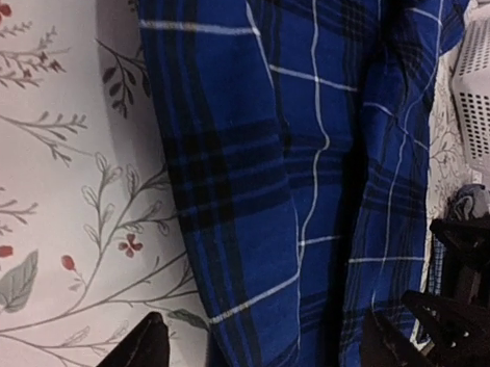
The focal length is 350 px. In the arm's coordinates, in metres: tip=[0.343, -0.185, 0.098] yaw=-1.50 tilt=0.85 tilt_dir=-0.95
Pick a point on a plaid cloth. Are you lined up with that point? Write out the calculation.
Plaid cloth: at (299, 24)
Where the gripper would land if lowered vertically: (129, 249)
Error right in the image ≈ 0.123 m
Error up in the image ≈ 0.135 m
Image right, in the arm's axes = (cos(yaw), sin(yaw)) = (cos(-1.50), sin(-1.50)) = (0.071, -0.997)
Image up, in the arm's axes = (-sin(yaw), cos(yaw)) = (0.997, 0.071)
Move = error right × image right + error up × image up = 0.123 × (0.071, -0.997) + 0.135 × (0.997, 0.071) = (0.143, -0.113) m
Target = tip + move = (0.343, -0.185) + (0.143, -0.113) = (0.486, -0.298) m
Distance to move = √(0.143² + (-0.113)²) = 0.182 m
Lined up (within 0.02 m)? 0.182 ≥ 0.02, so no
